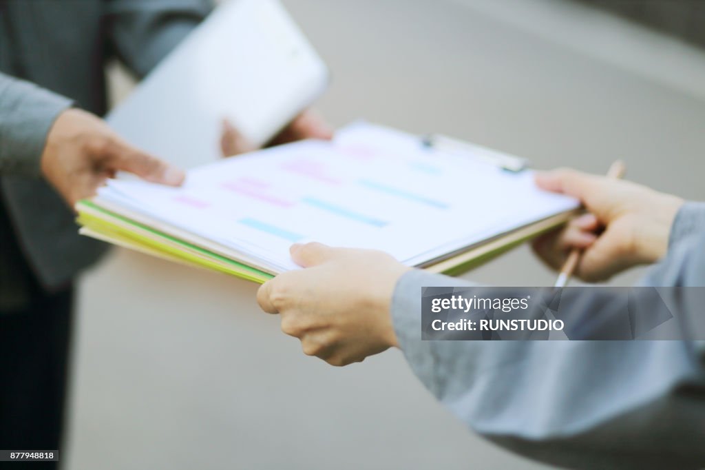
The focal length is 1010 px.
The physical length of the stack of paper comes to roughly 14.0 inches.
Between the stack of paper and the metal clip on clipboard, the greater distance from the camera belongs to the metal clip on clipboard.
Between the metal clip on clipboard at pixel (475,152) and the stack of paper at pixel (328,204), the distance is 7.6 inches.
